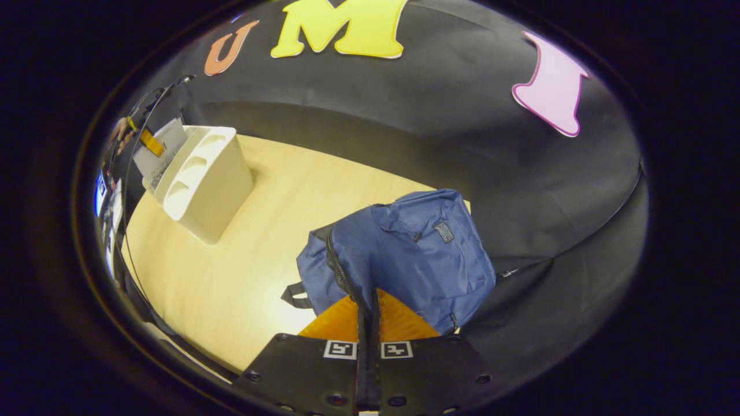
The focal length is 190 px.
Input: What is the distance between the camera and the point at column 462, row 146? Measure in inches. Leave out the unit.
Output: 13.6
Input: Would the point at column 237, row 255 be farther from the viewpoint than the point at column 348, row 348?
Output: yes
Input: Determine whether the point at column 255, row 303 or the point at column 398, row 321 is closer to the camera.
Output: point at column 398, row 321
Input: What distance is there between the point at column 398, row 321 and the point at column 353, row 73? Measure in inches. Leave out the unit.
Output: 17.3
